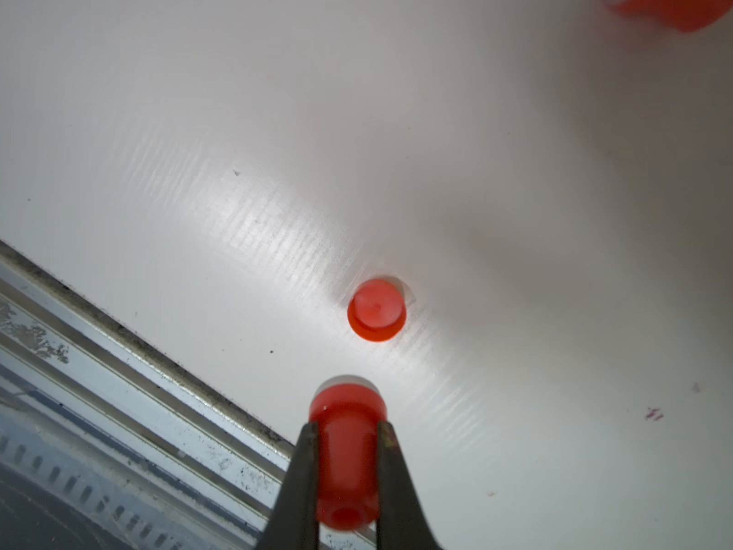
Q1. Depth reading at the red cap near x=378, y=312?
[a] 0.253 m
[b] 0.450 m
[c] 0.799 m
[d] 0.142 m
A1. [d] 0.142 m

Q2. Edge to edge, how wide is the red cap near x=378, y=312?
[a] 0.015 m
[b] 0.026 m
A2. [b] 0.026 m

